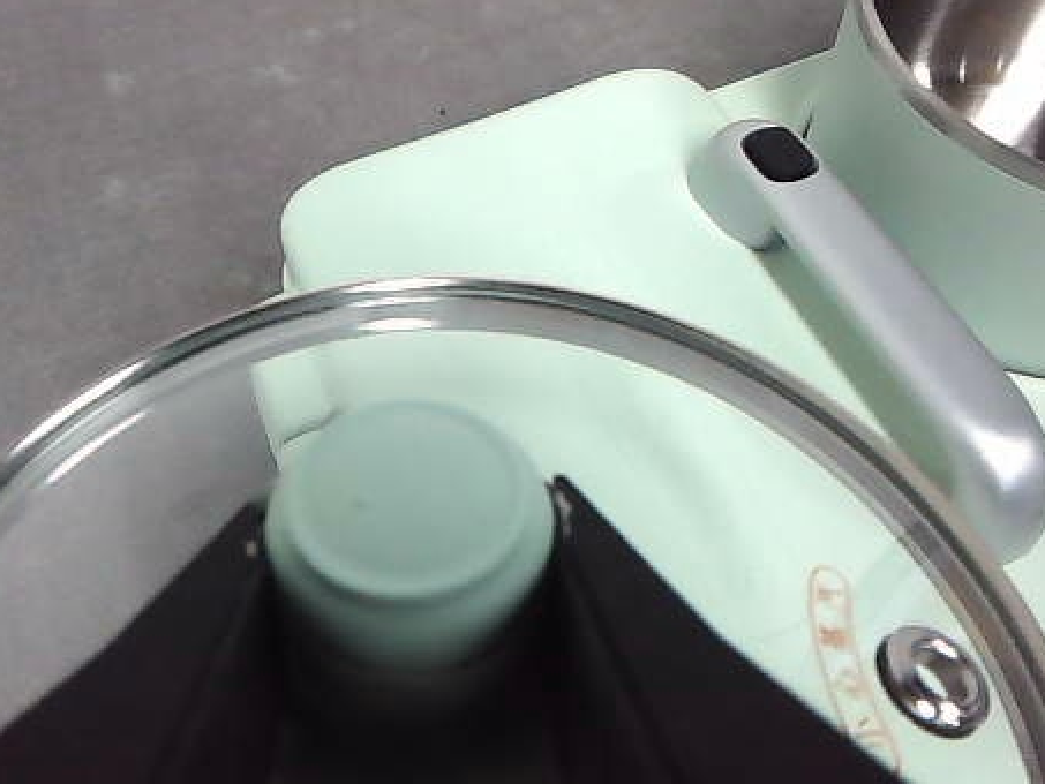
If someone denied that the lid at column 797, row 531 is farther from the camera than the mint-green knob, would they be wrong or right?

Wrong.

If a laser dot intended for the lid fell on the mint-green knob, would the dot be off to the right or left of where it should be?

Left.

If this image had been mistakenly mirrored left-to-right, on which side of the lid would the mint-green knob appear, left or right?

Right.

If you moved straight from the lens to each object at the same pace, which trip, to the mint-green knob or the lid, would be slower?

The lid.

